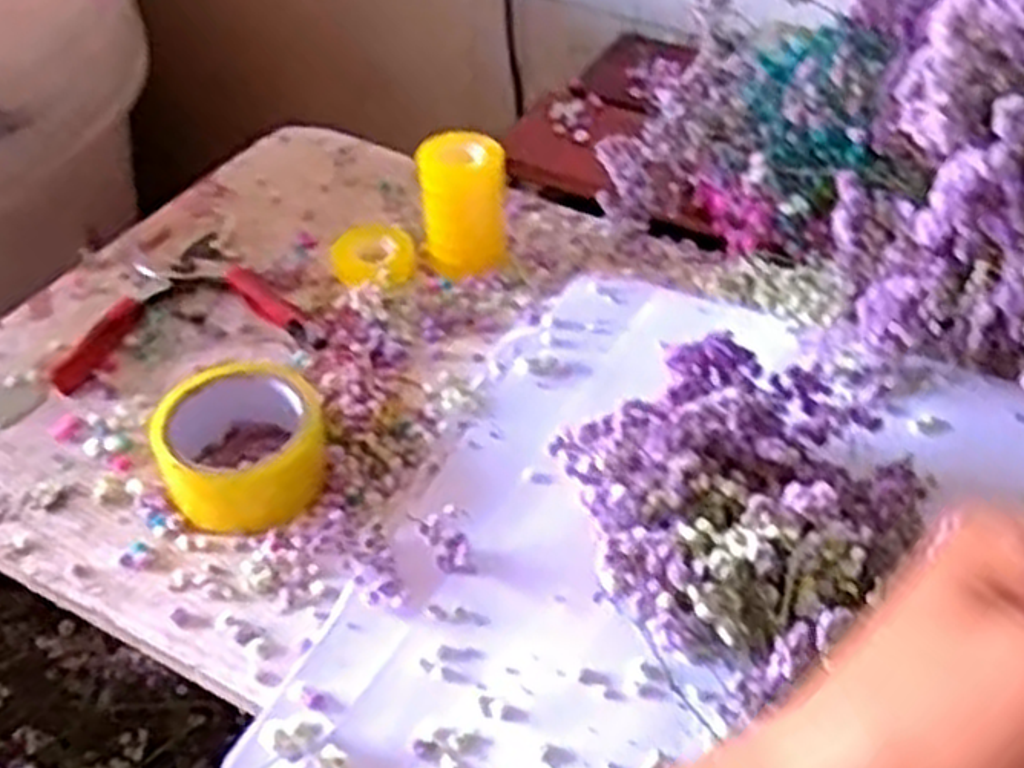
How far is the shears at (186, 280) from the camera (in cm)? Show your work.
Edge pixels: (49, 376), (318, 326)
True size across the line of sight ≈ 19.3 cm
Size in the image = sqrt((318 - 49)^2 + (376 - 326)^2) = 274 px
Focal length ≈ 1140 px
Depth = focal length * true size / size in the image = 1140 * 19.3 / 274 = 80.3 cm
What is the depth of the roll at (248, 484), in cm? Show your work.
Edge pixels: (149, 445), (327, 445)
True size across the line of sight ≈ 10.6 cm
Size in the image = 327 - 149 = 178 px
Depth = focal length * true size / size in the image = 1140 * 10.6 / 178 = 67.9 cm
